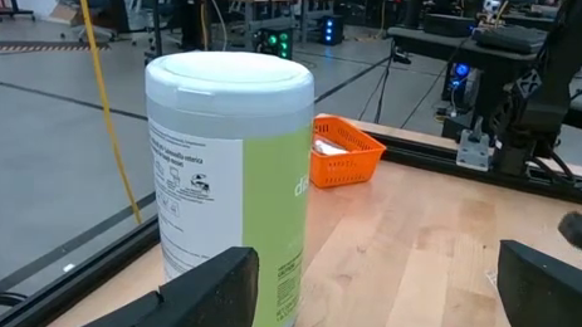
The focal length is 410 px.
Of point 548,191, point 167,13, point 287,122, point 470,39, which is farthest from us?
point 167,13

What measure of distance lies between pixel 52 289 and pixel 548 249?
20.60 inches

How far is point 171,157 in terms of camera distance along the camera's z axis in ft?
0.831

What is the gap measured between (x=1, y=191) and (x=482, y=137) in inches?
90.78

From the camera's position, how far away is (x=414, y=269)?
1.380ft

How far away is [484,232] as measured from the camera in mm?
491

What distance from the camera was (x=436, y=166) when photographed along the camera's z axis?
0.646 m

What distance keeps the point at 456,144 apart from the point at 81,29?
621.4 cm

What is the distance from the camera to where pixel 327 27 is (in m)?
5.265

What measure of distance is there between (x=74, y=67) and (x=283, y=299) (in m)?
4.779

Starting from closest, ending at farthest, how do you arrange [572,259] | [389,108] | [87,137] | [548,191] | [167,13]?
[572,259]
[548,191]
[87,137]
[389,108]
[167,13]

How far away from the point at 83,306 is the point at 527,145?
0.606 metres

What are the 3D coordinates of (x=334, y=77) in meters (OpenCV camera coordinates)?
(0.463, -0.883, 4.214)

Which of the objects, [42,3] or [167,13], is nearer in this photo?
[167,13]

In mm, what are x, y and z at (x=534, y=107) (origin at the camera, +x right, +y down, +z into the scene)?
(345, -80, 542)

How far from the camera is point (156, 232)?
0.447 m

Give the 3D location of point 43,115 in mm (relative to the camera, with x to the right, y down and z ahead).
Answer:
(-1773, -344, 3169)

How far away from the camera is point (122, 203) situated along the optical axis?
212.5cm

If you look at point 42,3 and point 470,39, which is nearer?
point 470,39

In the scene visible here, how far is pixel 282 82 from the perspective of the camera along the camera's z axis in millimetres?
246

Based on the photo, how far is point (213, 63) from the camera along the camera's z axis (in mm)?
271

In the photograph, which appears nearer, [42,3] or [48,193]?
[48,193]

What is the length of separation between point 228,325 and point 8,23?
7.160 meters
